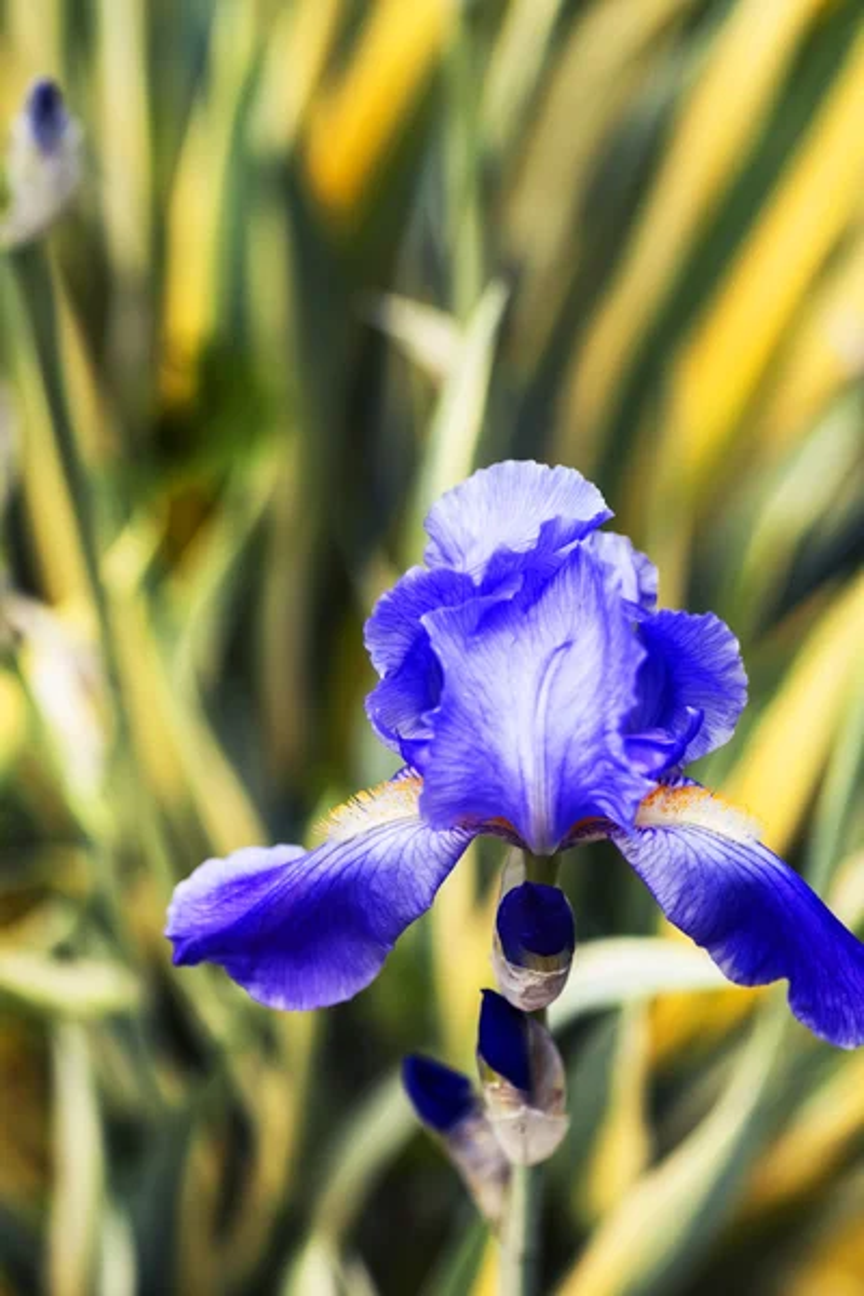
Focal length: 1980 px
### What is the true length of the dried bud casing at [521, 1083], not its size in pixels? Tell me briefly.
I make the dried bud casing at [521, 1083] about 3.4 cm.

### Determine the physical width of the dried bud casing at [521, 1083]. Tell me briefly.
Roughly 1.6 cm.

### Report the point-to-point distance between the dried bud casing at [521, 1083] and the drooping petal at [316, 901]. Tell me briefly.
Around 5.9 cm, point to point.

